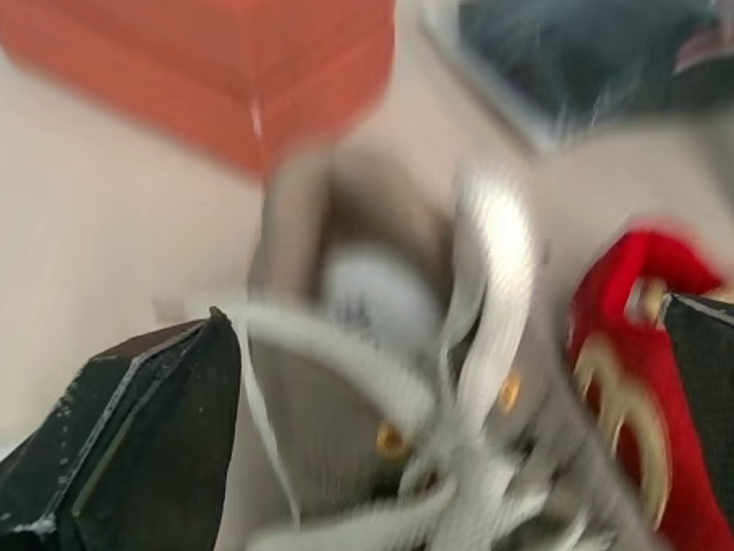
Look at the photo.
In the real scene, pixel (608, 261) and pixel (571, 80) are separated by 13.1 cm, point to point.
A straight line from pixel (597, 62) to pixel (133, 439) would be 30.9 cm long.
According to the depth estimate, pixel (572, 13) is 34.2 cm from the camera.
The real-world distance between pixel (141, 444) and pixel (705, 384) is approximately 7.5 cm.
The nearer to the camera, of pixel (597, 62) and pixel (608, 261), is pixel (608, 261).
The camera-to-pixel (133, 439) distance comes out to 6.4 cm.
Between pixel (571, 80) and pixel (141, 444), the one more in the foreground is pixel (141, 444).
